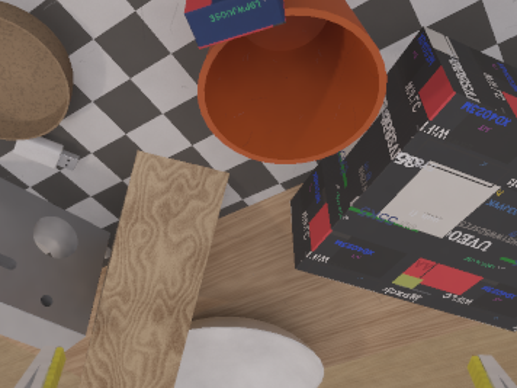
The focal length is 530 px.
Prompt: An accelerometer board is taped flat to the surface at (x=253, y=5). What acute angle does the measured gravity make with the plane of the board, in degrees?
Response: 90°.

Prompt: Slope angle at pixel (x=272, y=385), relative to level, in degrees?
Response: 41°.

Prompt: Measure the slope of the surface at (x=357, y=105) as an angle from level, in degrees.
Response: 81°.

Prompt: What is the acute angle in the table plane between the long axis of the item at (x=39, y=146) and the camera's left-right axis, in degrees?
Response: 31°.

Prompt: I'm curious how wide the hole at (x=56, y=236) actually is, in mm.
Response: 35 millimeters.

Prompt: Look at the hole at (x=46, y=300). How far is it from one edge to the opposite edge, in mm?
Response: 9 millimeters.

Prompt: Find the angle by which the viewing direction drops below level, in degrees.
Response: 44°.

